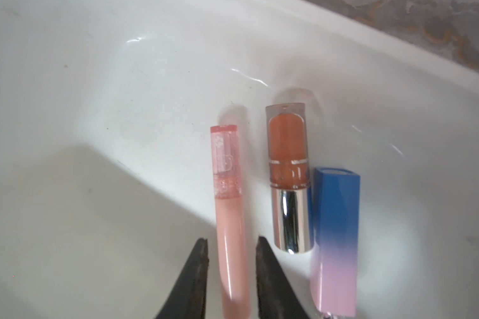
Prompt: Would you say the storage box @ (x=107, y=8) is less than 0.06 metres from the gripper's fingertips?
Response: No.

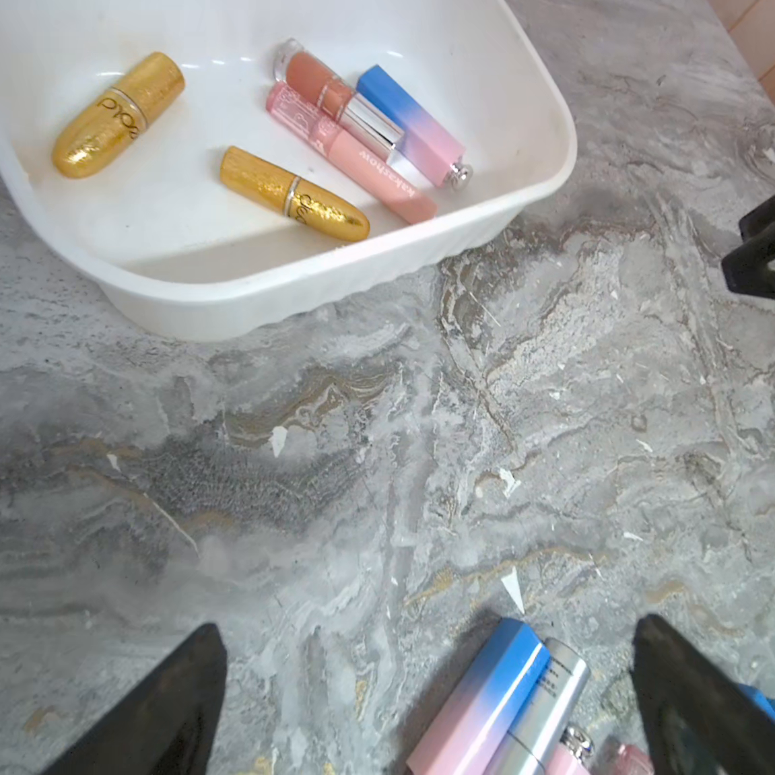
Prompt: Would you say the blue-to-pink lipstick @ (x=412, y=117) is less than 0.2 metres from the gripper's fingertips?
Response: No.

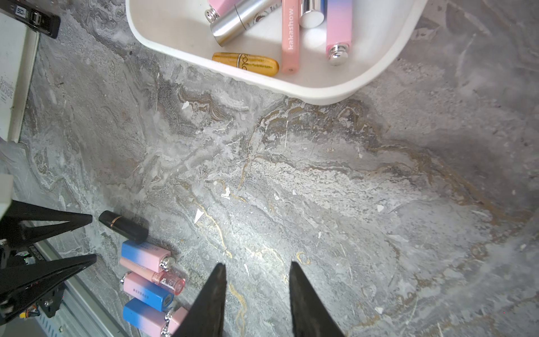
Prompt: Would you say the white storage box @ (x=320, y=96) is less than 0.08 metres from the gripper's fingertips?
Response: No.

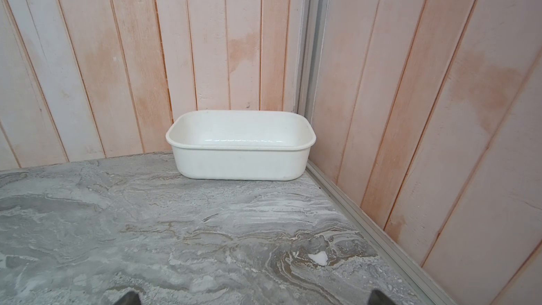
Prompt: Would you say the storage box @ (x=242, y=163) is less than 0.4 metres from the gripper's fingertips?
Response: Yes.

